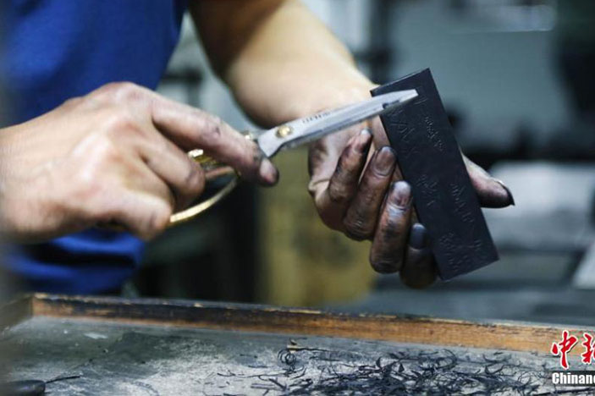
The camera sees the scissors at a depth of 753 millimeters.
